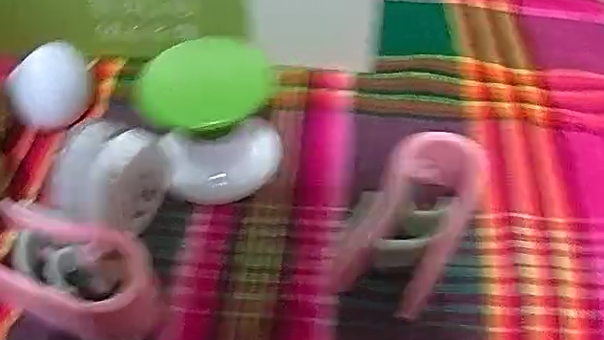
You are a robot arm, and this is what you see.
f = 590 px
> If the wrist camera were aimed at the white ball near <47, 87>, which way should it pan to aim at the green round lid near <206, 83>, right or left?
right
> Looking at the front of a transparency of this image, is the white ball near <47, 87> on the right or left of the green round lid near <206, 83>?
left
